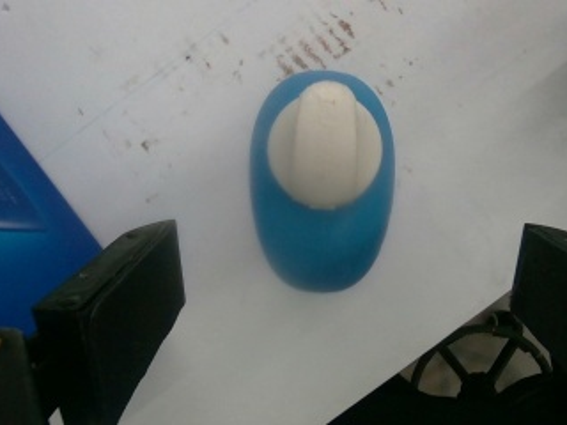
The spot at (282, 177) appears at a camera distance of 109 millimetres.
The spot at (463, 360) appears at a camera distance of 872 millimetres.
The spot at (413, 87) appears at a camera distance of 291 millimetres.
